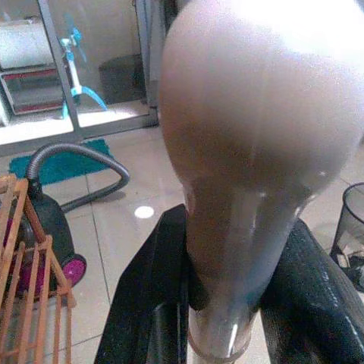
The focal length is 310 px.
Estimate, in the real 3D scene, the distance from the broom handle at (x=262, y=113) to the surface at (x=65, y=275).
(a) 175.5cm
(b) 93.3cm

(b)

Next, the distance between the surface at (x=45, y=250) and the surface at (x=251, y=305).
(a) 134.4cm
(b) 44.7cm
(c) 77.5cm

(c)

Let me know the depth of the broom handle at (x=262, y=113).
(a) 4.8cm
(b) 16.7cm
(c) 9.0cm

(a)

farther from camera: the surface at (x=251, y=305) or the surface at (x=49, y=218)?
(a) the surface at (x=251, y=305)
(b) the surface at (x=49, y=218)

(b)

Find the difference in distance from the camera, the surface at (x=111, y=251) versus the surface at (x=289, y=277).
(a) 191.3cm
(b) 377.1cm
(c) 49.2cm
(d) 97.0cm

(d)

